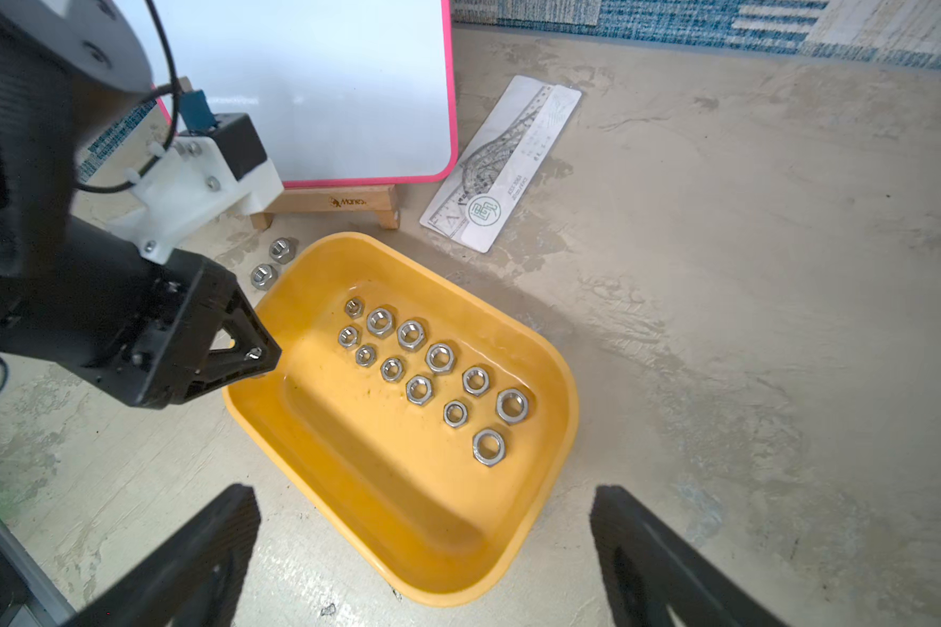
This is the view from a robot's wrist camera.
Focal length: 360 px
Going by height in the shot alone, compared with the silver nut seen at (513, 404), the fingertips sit lower.
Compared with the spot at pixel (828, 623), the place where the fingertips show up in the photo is higher.
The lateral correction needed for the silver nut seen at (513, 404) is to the right.
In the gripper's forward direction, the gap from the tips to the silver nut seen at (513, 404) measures 16 centimeters.
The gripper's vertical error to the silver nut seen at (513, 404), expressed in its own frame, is 11 centimeters down.
